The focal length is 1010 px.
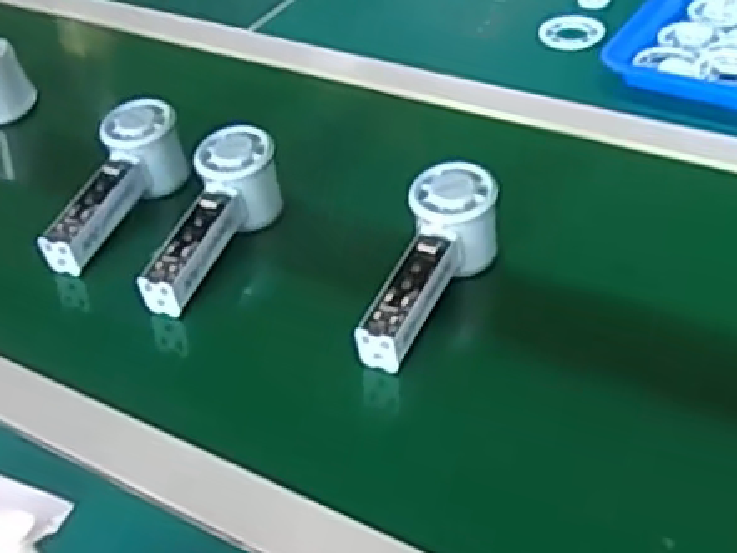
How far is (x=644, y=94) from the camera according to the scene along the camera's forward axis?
834 millimetres

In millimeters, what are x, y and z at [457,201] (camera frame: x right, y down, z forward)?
(59, -50, 665)

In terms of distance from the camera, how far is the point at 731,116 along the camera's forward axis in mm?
800

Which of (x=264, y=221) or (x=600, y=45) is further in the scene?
(x=600, y=45)

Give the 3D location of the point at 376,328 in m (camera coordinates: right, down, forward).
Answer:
(0.005, 0.031, 0.615)

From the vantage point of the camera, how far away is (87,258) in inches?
29.03

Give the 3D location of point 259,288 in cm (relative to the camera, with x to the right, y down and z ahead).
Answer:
(-8.5, 0.9, 79.2)

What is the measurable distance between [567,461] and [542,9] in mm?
436

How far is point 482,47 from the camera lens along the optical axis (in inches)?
37.30

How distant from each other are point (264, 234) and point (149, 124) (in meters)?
0.123

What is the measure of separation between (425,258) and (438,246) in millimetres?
14

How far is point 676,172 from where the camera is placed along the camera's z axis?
30.93 inches

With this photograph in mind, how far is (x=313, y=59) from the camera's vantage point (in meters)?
0.946

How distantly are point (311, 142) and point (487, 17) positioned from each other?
213mm

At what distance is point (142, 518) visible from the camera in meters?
0.534

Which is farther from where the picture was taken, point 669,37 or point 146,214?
point 669,37

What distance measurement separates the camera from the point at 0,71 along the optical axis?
35.59 inches

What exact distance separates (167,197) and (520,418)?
1.119 ft

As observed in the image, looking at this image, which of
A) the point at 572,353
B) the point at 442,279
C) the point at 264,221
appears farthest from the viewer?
the point at 572,353

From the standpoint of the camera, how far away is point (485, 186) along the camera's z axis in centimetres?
67.3

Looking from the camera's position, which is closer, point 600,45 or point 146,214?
point 146,214

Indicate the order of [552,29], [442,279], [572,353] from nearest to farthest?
[442,279] → [572,353] → [552,29]

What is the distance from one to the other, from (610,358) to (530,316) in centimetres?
8.1
